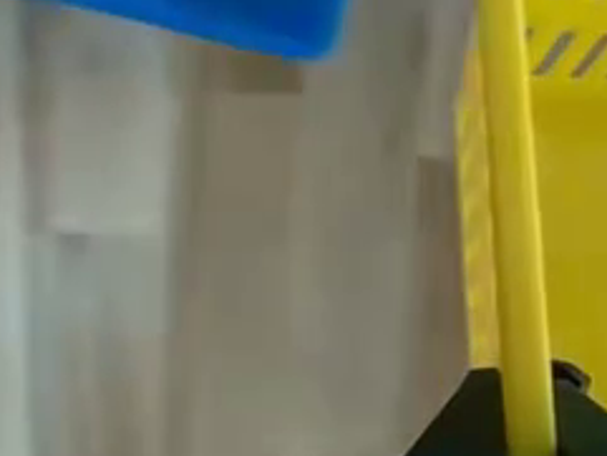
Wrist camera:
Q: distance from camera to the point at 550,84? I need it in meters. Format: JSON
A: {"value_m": 0.173}
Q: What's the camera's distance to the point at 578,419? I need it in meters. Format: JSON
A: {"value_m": 0.084}
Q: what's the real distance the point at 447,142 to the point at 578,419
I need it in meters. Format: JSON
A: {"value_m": 0.222}
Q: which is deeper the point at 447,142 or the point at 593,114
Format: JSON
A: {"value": "point at 447,142"}
